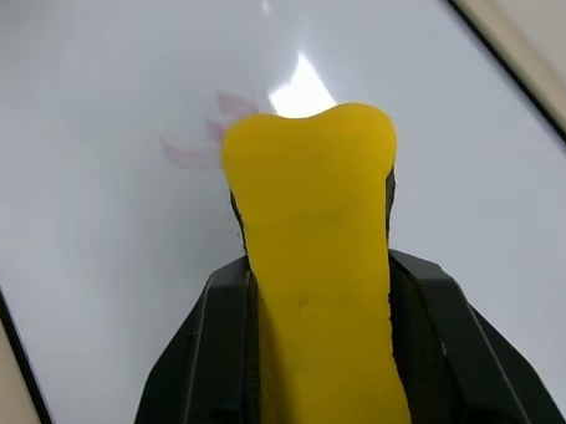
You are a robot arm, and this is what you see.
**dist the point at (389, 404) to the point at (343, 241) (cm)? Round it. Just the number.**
3

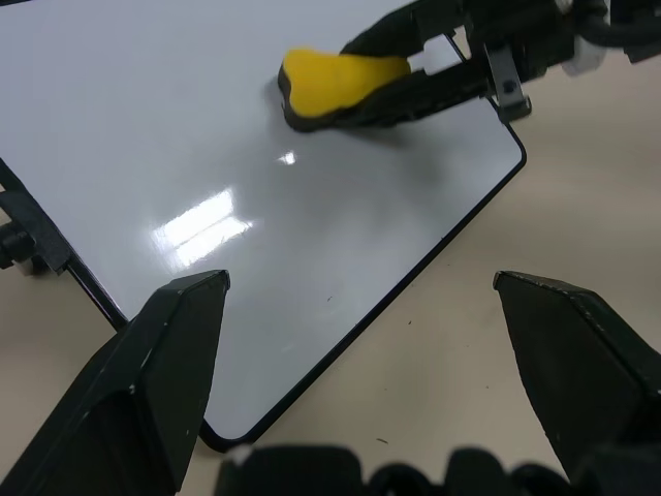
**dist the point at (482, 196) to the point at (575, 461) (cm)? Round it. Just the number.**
20

